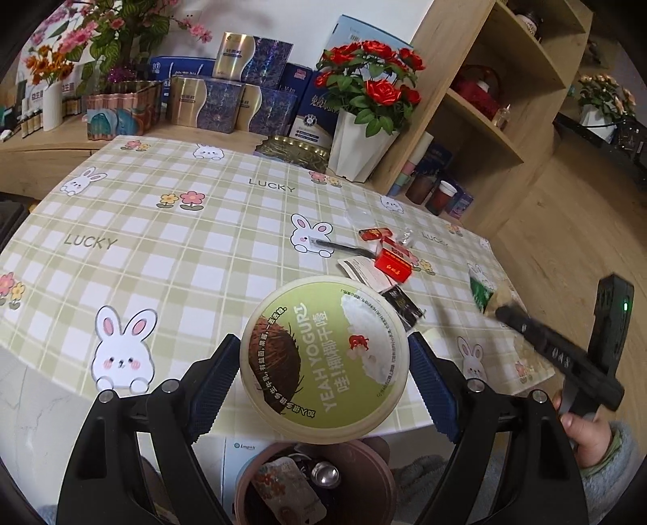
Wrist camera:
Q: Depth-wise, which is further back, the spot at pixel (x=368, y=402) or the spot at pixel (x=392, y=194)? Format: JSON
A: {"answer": "spot at pixel (x=392, y=194)"}
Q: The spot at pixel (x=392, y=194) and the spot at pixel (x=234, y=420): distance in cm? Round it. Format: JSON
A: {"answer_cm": 72}
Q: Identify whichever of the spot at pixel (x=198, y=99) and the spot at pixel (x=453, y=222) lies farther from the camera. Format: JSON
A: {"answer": "spot at pixel (x=453, y=222)"}
